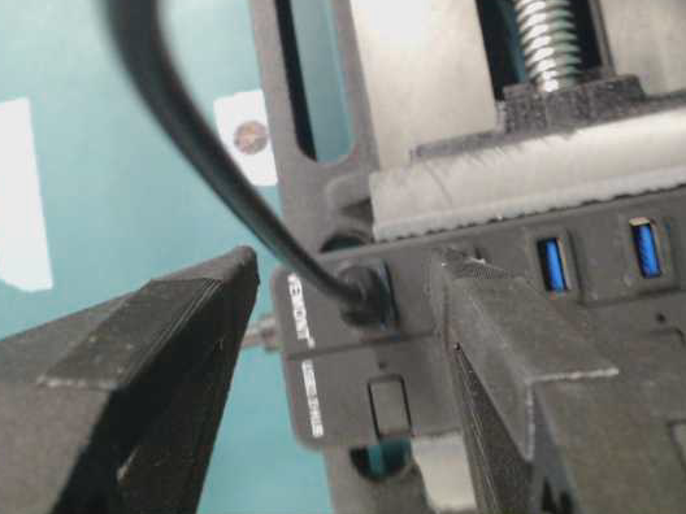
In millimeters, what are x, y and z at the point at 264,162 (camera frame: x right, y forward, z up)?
(-24, 257, 29)

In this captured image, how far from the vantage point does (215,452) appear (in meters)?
0.253

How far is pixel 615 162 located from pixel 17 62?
0.191m

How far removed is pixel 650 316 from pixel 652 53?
73 millimetres

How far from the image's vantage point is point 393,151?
0.221m

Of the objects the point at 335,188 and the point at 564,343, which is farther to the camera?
the point at 335,188

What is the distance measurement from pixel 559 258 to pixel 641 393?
4.12 inches

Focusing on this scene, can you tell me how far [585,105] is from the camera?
196 mm

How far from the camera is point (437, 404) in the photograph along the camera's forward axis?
7.42 inches

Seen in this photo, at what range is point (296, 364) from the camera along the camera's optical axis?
0.194 metres

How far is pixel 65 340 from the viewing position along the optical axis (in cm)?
9.9

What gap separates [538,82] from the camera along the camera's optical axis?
0.205 metres

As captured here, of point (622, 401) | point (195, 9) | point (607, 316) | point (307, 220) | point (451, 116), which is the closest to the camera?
point (622, 401)

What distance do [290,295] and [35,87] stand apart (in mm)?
131

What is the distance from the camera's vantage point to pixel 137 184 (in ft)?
0.863

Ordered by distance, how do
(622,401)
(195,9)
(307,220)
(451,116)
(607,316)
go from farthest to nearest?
(195,9), (307,220), (451,116), (607,316), (622,401)

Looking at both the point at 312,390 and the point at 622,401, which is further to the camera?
the point at 312,390

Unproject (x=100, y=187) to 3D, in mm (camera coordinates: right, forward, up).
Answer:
(-76, 265, 22)

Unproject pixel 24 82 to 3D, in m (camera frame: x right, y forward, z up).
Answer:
(-0.103, 0.272, 0.056)

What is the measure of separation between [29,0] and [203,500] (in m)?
0.169

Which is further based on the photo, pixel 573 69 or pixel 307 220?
pixel 307 220

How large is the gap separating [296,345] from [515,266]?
0.173 feet

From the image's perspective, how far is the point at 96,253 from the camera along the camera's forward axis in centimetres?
26.3
